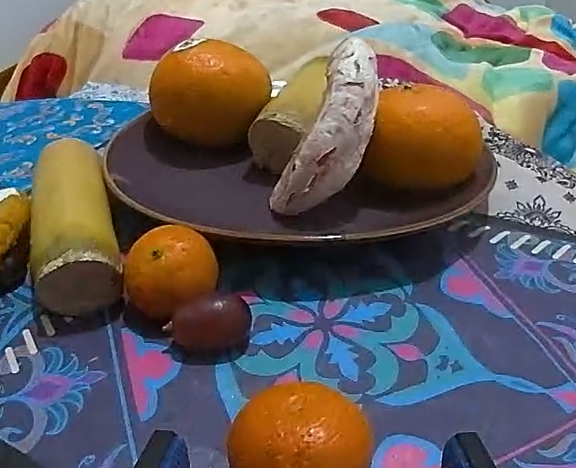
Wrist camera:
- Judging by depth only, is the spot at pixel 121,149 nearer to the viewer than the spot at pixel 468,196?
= No.
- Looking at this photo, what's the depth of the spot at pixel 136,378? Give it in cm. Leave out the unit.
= 16.6
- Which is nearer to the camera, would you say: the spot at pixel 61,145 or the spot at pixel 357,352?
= spot at pixel 357,352
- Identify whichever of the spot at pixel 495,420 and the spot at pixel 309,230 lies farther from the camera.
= spot at pixel 309,230
